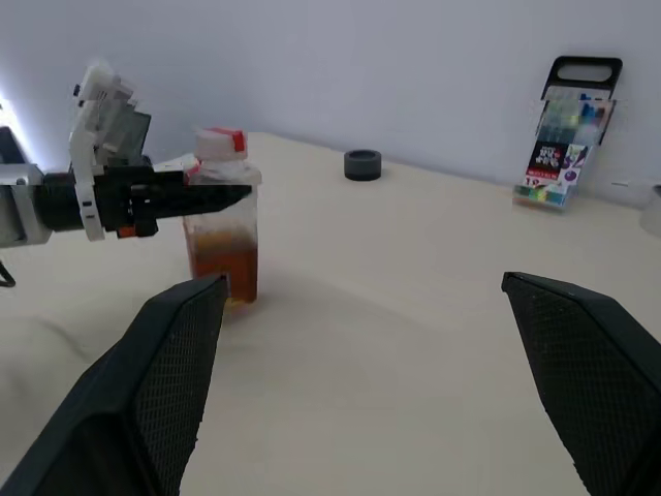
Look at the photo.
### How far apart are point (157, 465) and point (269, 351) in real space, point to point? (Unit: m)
That's roughly 0.286m.

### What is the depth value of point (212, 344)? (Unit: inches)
Roughly 3.5in from the viewpoint.

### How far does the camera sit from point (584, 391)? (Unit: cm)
7.2cm or so.

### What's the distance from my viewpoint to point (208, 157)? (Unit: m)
That's 0.293m.

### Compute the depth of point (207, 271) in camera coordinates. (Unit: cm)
Looks like 34.0cm.

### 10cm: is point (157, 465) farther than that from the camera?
Nope.

